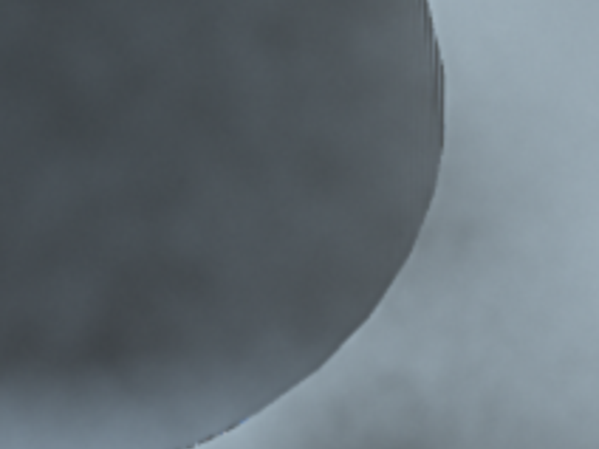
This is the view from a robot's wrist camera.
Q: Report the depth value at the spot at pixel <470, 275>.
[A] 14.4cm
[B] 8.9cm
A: [A]
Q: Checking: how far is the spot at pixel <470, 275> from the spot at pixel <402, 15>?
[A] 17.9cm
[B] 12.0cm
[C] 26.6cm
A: [B]
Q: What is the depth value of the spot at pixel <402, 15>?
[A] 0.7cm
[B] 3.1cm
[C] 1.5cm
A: [B]
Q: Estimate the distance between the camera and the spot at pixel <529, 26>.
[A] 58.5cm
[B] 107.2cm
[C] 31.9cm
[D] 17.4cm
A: [D]
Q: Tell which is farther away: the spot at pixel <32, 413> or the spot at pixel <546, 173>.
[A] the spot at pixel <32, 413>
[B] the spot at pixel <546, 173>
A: [B]
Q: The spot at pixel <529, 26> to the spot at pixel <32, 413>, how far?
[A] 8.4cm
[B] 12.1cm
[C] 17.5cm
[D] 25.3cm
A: [C]
